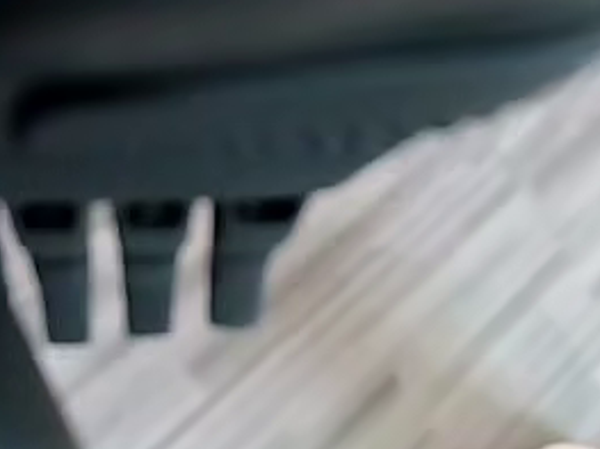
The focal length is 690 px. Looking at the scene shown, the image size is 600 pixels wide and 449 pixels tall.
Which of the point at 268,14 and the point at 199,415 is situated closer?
the point at 268,14

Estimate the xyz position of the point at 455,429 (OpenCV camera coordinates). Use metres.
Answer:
(0.164, 0.222, 0.767)

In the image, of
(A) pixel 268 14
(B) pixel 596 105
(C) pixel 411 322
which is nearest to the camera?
(A) pixel 268 14

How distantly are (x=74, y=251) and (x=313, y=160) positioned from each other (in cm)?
4.4

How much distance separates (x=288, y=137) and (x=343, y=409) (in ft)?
2.168

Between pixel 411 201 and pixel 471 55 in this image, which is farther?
pixel 411 201

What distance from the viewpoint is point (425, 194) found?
0.835 m

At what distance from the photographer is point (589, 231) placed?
3.117 ft

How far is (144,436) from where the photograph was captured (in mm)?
588

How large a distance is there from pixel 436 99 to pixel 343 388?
26.00 inches

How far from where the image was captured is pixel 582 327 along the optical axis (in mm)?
901

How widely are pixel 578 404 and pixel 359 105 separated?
2.890 ft

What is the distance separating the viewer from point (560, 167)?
954 millimetres

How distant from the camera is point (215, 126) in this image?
70 mm

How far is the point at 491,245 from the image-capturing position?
2.836 ft

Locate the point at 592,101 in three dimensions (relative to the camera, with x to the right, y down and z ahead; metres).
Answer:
(0.355, -0.145, 1.014)

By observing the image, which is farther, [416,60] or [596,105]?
[596,105]

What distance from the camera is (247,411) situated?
25.50 inches

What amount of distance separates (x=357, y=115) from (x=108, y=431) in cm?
56.1

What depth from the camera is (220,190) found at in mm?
79

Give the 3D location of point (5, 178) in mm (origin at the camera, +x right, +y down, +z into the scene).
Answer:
(-30, -5, 69)

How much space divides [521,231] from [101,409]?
549mm

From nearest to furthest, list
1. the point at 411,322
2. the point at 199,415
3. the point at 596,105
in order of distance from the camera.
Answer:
the point at 199,415 < the point at 411,322 < the point at 596,105
